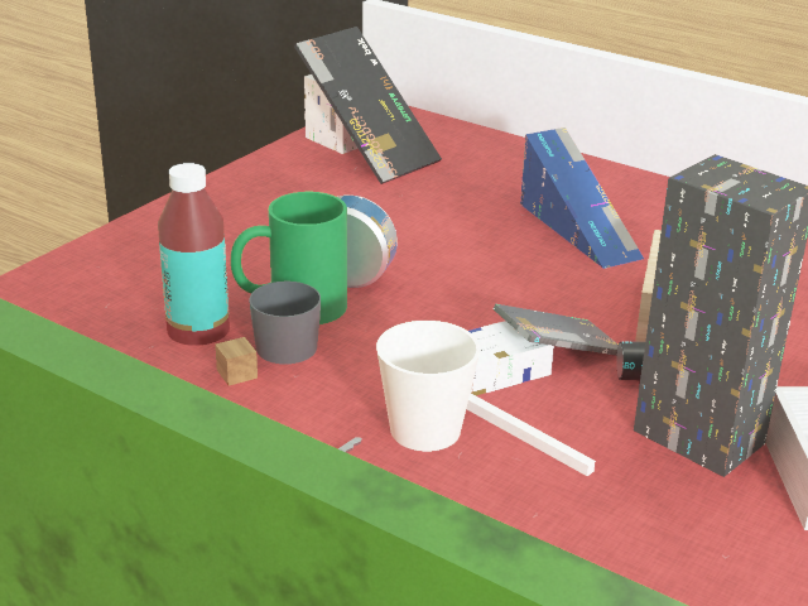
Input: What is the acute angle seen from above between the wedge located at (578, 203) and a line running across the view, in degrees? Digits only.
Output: 63
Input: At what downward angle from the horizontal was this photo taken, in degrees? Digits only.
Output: 30
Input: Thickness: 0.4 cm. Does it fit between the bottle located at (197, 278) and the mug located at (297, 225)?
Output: Yes
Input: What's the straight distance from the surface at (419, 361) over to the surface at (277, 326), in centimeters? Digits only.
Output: 13.4
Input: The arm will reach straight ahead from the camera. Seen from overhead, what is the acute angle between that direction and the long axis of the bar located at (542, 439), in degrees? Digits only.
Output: 46
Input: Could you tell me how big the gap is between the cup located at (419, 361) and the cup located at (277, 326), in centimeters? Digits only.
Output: 10.3
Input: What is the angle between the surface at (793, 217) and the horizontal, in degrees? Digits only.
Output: 90
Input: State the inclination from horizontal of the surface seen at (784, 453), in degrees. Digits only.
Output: 90
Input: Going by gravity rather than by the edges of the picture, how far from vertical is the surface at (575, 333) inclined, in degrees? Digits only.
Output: 67
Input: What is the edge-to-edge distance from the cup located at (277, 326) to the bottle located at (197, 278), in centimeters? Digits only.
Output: 2.8
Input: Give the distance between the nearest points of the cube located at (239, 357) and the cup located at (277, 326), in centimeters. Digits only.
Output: 1.3
